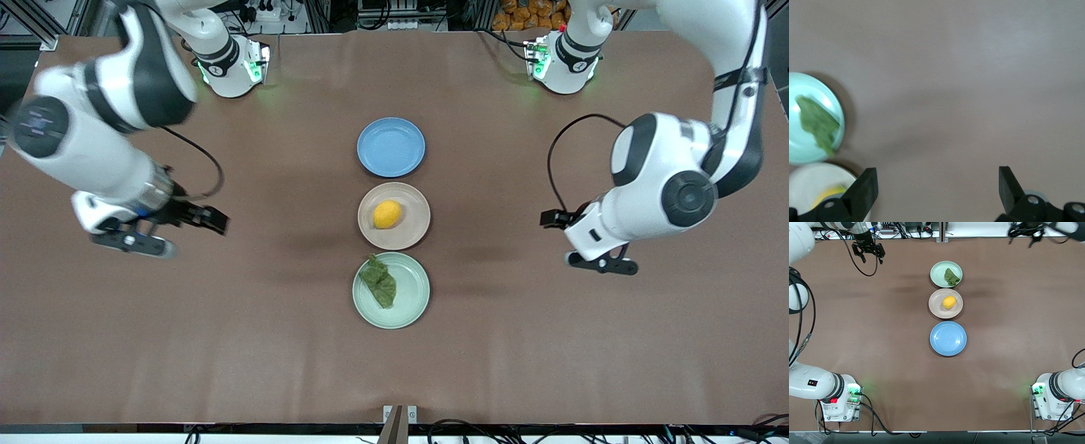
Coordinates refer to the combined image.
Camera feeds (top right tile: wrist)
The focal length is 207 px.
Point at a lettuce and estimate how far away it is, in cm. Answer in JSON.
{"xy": [818, 122], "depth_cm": 44.9}
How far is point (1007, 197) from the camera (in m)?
0.124
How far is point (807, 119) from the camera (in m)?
0.448
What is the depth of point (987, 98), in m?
0.465
